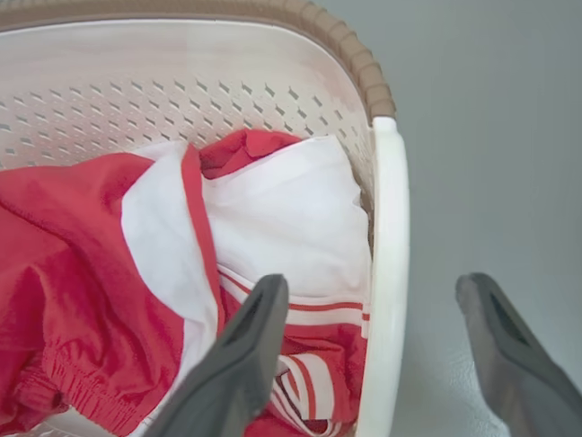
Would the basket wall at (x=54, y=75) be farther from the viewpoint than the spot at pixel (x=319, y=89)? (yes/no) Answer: yes
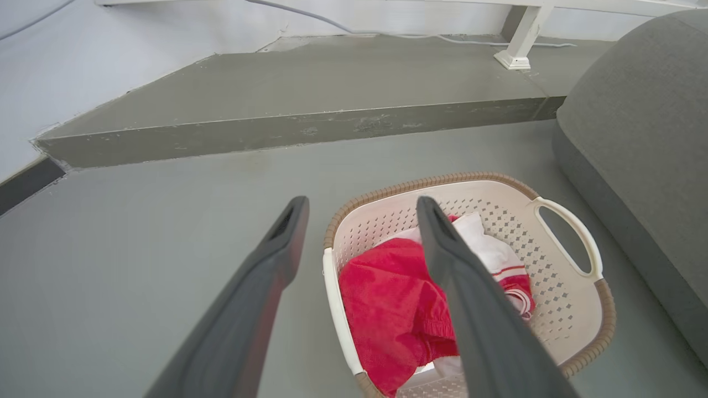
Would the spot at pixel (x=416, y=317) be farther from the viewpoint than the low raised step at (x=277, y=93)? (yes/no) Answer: no
